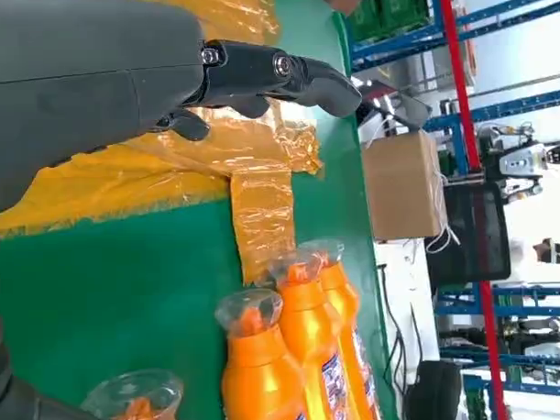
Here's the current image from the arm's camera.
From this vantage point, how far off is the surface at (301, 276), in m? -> approx. 0.430 m
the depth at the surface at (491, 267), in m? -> approx. 1.920 m
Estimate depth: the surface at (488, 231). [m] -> approx. 1.931 m
